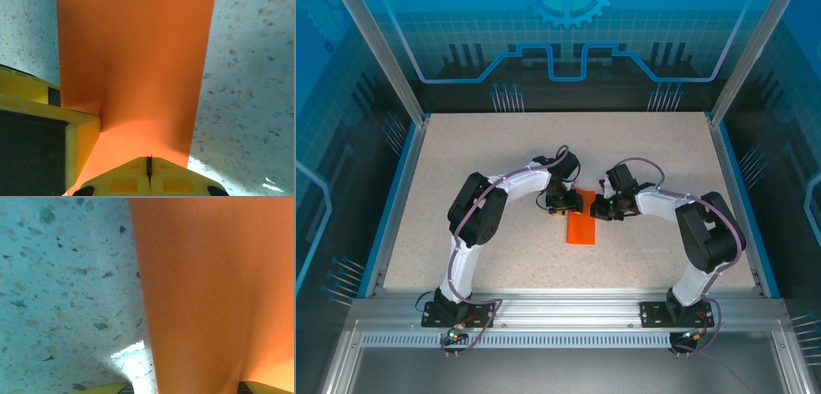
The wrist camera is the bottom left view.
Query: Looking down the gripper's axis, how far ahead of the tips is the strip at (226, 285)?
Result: 0.006 metres along the approach axis.
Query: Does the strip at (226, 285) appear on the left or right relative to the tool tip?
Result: Right.
